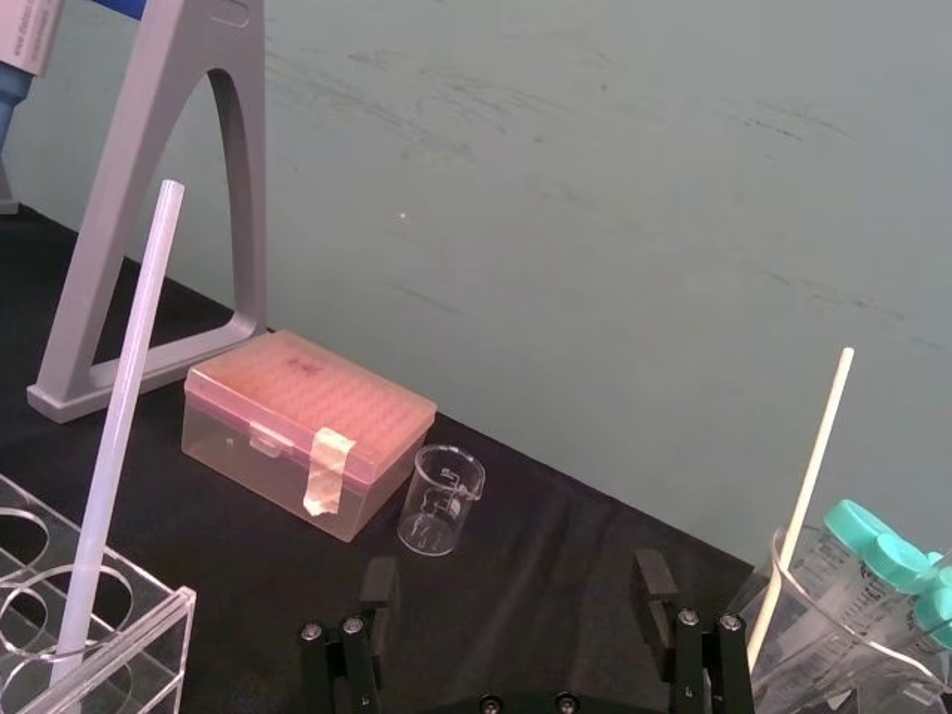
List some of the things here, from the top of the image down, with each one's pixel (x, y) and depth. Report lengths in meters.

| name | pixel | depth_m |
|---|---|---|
| gray pipette stand | [179, 42] | 0.278 |
| gray pipette stand | [8, 204] | 0.501 |
| pink pipette tip box | [313, 432] | 0.292 |
| small glass beaker | [446, 479] | 0.337 |

